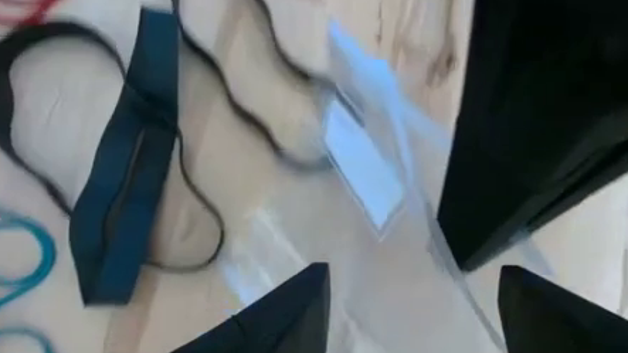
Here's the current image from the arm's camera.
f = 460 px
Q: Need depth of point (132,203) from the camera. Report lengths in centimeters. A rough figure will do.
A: Roughly 23 cm.
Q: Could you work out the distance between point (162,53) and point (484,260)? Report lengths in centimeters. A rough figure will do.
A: Roughly 19 cm in a straight line.
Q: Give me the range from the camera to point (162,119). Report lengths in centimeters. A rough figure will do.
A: 24 cm or so.
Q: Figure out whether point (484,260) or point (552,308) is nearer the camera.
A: Should be point (552,308).
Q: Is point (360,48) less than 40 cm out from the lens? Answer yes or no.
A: Yes.
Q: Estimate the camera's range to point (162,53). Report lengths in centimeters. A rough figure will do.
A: Roughly 24 cm from the viewpoint.
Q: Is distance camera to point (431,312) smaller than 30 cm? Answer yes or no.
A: Yes.
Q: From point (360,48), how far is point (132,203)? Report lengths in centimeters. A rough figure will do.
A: roughly 15 cm
